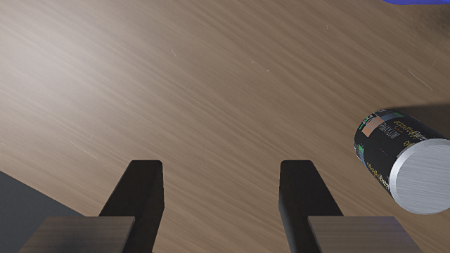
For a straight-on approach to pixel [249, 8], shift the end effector three centimetres right and six centimetres up.
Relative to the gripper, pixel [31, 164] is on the left.
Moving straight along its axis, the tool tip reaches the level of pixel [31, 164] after thirty centimetres.
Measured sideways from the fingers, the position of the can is sixteen centimetres right.
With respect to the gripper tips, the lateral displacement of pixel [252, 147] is four centimetres right.
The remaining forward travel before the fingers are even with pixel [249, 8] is twenty-nine centimetres.
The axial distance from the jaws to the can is eighteen centimetres.
